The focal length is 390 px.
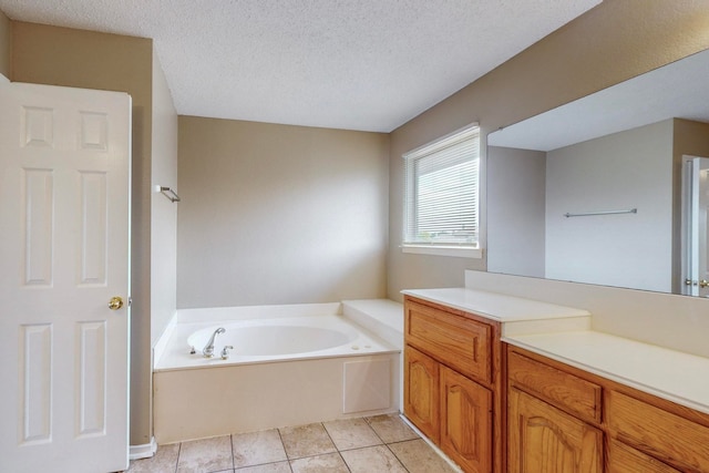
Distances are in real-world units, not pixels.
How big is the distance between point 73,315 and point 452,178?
254cm

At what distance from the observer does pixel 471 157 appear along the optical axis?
9.18 feet

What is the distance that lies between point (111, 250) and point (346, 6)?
1656 millimetres

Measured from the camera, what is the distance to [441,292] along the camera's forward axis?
2400 mm

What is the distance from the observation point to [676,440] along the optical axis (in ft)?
3.41

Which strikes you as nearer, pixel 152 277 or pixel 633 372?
pixel 633 372

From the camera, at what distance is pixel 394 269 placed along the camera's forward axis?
3922mm

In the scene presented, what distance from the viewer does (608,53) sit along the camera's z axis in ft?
5.75

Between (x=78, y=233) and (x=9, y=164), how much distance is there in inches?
16.3

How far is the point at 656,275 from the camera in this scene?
156 centimetres

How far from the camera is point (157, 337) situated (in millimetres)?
2479

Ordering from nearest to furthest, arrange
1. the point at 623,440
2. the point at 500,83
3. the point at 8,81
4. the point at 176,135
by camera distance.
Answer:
the point at 623,440, the point at 8,81, the point at 500,83, the point at 176,135

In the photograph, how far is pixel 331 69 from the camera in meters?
2.54

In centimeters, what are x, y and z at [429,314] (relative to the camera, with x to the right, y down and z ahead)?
(41, 43, 219)

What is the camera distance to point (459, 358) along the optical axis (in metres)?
1.92

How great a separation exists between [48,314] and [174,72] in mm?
1644

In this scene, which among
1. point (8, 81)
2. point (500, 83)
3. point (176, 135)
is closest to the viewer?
point (8, 81)

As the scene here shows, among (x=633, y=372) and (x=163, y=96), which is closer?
(x=633, y=372)

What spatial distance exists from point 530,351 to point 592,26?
1.52 meters

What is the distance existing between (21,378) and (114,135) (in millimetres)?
1234

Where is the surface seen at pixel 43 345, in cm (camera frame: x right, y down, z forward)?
(-148, 52, 188)

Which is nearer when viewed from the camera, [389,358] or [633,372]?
[633,372]

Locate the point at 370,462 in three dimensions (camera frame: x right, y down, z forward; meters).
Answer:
(0.09, 1.21, 2.11)
